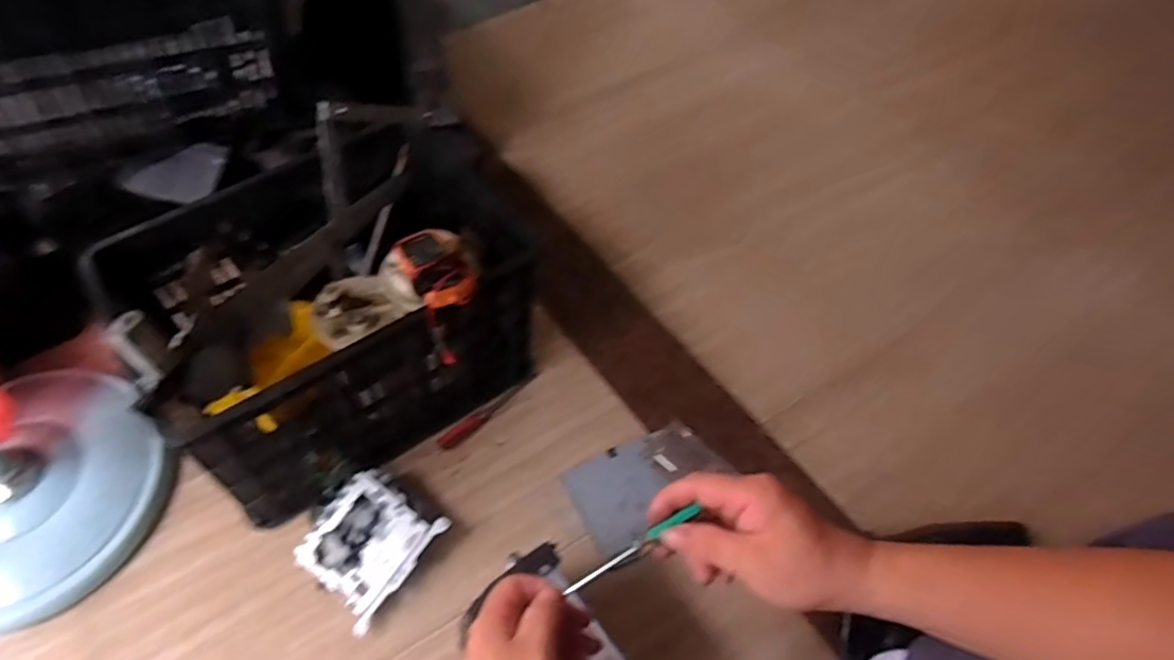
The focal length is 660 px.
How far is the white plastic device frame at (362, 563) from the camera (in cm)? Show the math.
Endpoints: (446, 516), (353, 634)
True size: about 19.4 cm
Apparent size = sqrt((446 - 353)^2 + (634 - 516)^2) = 150 px
Distance = focal length * true size / apparent size = 660 * 19.4 / 150 = 85.4 cm
